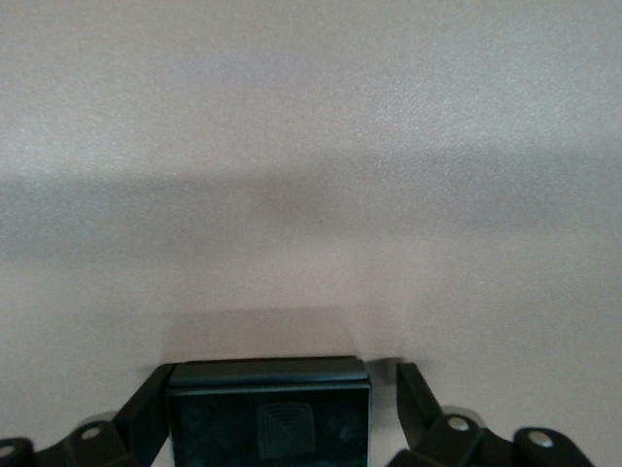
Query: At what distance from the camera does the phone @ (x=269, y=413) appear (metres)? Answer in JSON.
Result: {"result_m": 0.130}
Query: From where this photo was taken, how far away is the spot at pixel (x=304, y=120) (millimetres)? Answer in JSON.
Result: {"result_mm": 128}
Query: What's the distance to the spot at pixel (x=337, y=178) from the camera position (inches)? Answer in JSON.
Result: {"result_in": 5.2}
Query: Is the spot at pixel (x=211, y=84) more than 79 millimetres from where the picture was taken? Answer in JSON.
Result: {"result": true}
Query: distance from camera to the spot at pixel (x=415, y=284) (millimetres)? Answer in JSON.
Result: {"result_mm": 140}
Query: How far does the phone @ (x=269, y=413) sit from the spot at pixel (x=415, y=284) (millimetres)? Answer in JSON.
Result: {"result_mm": 69}
